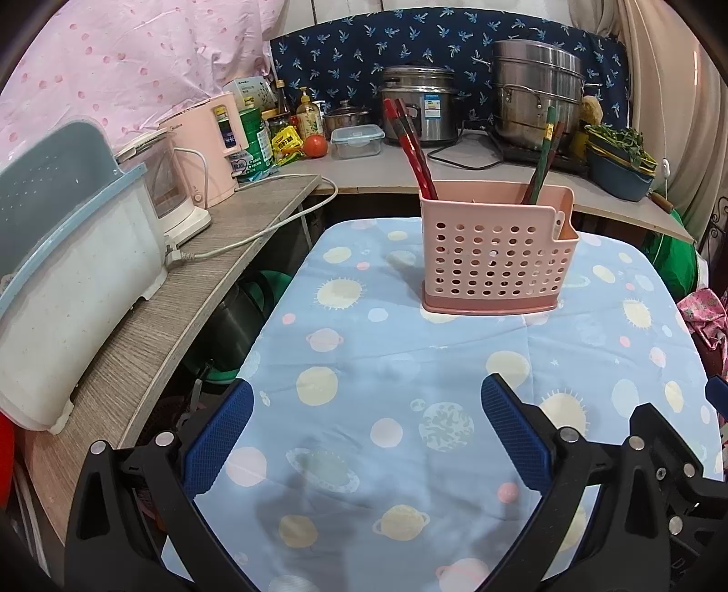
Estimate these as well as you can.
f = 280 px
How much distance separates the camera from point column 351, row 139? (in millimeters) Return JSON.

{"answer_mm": 669}

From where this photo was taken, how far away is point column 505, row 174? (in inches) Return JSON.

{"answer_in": 22.2}

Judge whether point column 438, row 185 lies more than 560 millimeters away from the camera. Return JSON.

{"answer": false}

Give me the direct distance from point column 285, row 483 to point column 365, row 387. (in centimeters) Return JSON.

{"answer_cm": 12.6}

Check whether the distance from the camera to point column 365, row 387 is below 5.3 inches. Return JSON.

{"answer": false}

